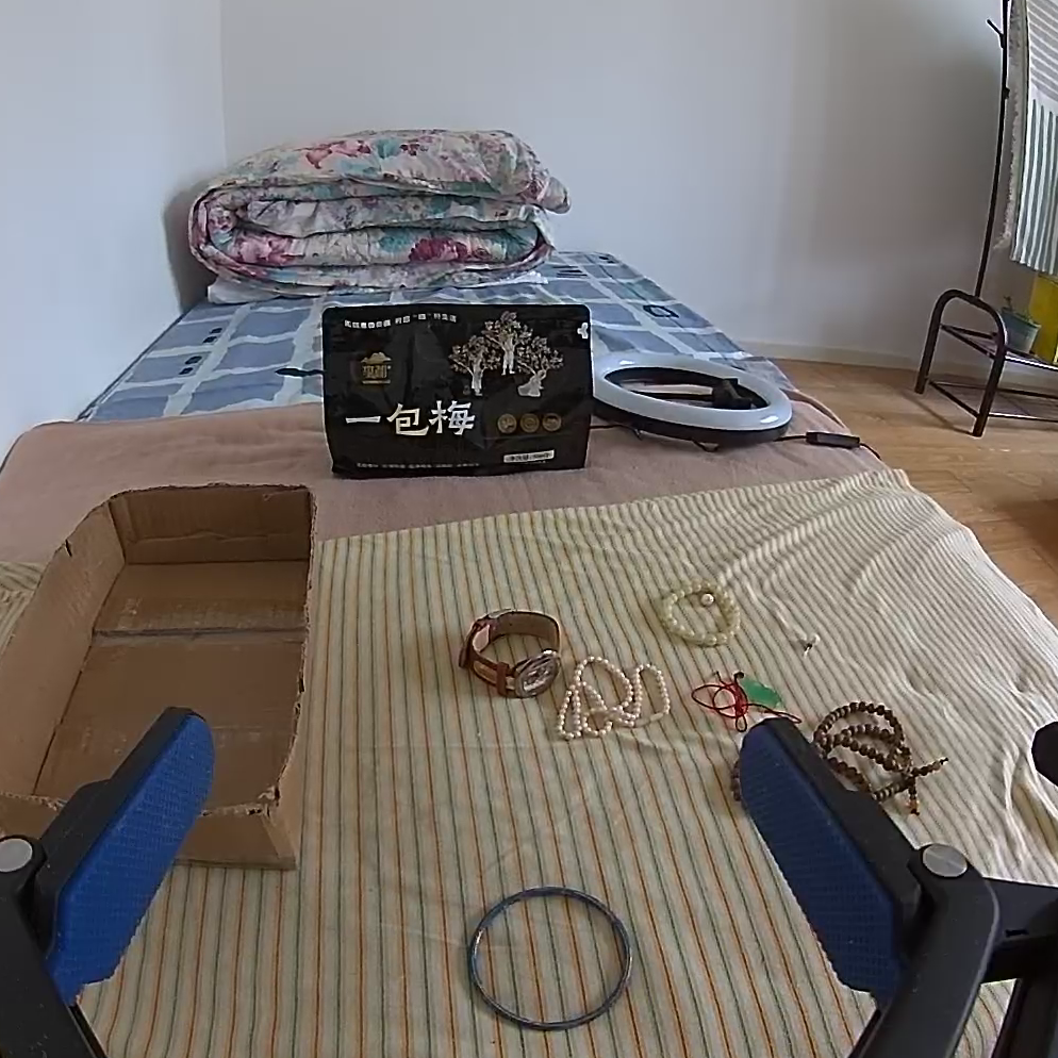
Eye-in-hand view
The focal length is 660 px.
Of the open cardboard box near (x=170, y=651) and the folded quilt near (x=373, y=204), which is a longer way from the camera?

The folded quilt

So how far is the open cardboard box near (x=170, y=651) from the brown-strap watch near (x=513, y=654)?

22.0 cm

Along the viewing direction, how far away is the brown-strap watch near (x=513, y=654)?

40.4 cm

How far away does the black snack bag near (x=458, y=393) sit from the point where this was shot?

56.6 cm

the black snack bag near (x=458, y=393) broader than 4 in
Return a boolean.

True

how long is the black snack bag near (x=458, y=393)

23.7 cm

